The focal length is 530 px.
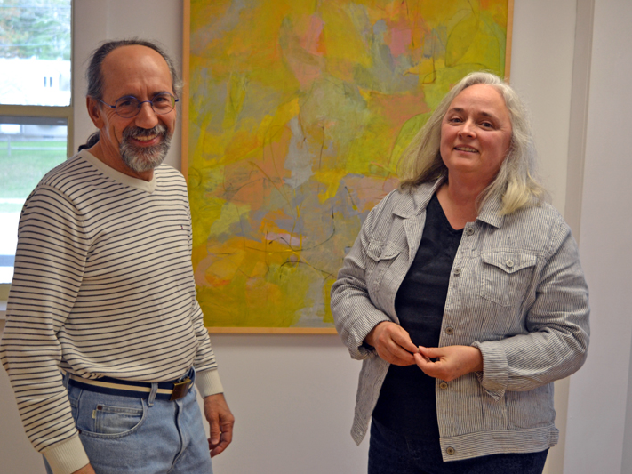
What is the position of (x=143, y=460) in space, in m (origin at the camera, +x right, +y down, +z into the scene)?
(-0.39, 0.50, 1.20)

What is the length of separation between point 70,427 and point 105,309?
25 cm

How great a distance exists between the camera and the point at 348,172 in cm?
231

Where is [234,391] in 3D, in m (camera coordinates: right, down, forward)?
(-0.36, 0.69, 2.35)

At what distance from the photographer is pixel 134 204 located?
127 centimetres

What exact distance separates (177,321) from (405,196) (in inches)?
27.9

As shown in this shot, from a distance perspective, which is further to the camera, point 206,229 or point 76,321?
point 206,229

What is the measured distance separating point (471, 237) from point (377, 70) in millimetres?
1190

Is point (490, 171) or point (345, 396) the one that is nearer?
point (490, 171)

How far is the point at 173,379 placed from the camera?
1.28 metres

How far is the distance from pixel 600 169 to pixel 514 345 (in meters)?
1.39

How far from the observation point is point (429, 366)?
123 cm

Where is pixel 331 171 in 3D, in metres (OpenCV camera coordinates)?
(0.06, -0.28, 2.30)

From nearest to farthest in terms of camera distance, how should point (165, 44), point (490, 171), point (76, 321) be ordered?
point (76, 321) → point (490, 171) → point (165, 44)

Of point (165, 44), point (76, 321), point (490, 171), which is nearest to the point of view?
point (76, 321)

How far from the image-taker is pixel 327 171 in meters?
2.30

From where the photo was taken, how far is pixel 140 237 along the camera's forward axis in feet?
4.08

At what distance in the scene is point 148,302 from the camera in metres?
1.23

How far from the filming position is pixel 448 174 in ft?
4.92

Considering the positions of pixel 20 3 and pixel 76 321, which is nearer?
pixel 76 321

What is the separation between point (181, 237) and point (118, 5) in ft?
4.37

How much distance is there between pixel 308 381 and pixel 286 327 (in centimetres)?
27

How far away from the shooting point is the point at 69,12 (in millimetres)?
2344
